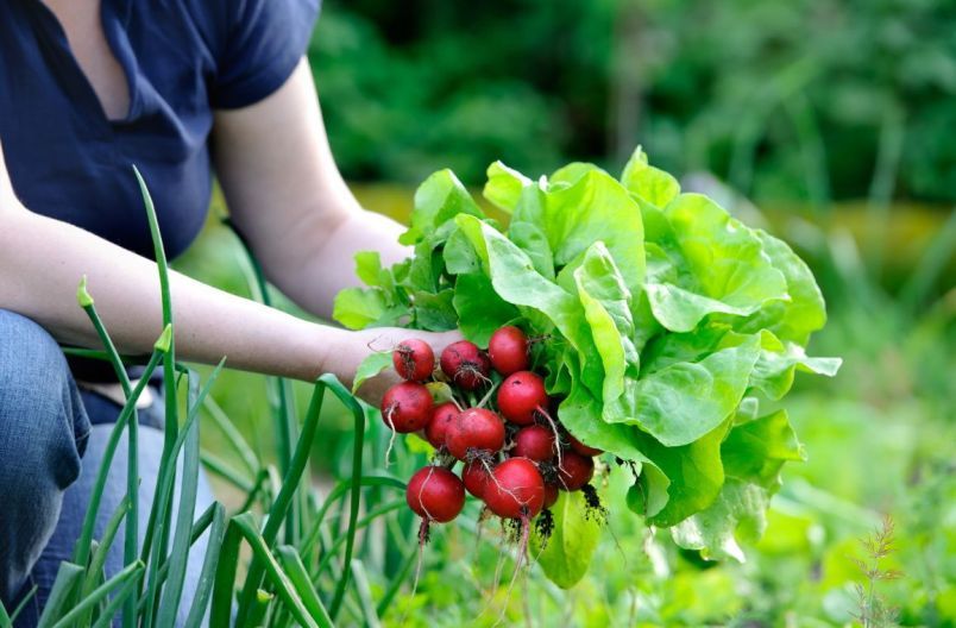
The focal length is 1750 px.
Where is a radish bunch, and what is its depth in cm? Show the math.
Pixel: (484, 431)
Edges: (401, 343), (598, 504)
Apparent size = √((598 - 401)² + (504 - 343)²) = 254 px
True size ≈ 15.0 cm
Distance = focal length · true size / apparent size = 1750 · 15.0 / 254 = 103.3 cm
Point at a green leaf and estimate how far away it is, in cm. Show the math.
Pixel: (534, 291)
Edges: (463, 215), (602, 378)
Apparent size = √((602 - 463)² + (378 - 215)²) = 214 px
True size ≈ 12.6 cm
Distance = focal length · true size / apparent size = 1750 · 12.6 / 214 = 103.0 cm
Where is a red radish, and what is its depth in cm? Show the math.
Pixel: (515, 490)
Edges: (511, 517), (520, 458)
Apparent size = √((520 - 511)² + (517 - 458)²) = 60 px
True size ≈ 3.4 cm
Distance = focal length · true size / apparent size = 1750 · 3.4 / 60 = 99.2 cm
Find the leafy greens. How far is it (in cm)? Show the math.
Pixel: (623, 330)
Edges: (420, 190), (802, 451)
Apparent size = √((802 - 420)² + (451 - 190)²) = 463 px
True size ≈ 28.6 cm
Distance = focal length · true size / apparent size = 1750 · 28.6 / 463 = 108.1 cm
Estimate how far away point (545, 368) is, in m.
1.071
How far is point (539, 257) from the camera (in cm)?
107.4
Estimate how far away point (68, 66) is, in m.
1.170
